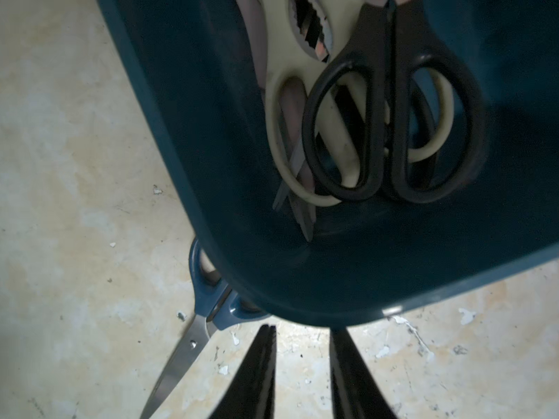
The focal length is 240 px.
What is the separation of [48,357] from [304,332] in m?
0.180

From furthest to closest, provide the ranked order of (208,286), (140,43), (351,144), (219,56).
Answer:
(208,286) → (219,56) → (351,144) → (140,43)

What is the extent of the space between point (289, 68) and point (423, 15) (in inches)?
2.13

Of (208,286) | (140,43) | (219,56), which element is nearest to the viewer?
(140,43)

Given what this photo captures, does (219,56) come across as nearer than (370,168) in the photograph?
No

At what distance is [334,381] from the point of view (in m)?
0.071

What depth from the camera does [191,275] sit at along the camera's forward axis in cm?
15.1

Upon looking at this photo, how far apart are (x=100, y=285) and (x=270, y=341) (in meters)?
0.137

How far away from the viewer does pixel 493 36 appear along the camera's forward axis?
11.4 centimetres

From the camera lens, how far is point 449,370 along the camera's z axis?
0.156 meters

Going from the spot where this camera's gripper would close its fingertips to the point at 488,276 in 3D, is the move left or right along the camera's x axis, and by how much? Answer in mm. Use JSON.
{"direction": "right", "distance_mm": 61}

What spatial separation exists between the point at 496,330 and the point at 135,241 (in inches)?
9.62

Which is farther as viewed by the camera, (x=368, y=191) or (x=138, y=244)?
(x=138, y=244)

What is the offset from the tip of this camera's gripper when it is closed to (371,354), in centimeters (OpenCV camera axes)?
(5.3, 4.2, 6.3)

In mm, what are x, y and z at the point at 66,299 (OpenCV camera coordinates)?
(-143, 56, 166)

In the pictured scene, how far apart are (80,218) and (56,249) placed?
1.06 inches

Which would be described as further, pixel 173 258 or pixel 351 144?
pixel 173 258

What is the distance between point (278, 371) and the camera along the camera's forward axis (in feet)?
0.538

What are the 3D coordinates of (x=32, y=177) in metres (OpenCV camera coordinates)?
(-0.153, -0.019, 0.154)

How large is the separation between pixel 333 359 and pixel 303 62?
0.109 metres

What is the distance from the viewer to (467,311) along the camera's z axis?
149 mm

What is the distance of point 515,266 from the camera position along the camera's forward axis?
7.5cm

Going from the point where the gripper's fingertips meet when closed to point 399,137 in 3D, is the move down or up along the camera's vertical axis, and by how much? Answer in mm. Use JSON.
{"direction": "up", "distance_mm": 76}

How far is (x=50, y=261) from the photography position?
6.39 inches

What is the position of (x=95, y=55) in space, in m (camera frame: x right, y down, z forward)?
(-0.105, -0.083, 0.140)

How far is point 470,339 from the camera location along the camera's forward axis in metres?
0.152

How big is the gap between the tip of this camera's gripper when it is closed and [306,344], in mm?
75
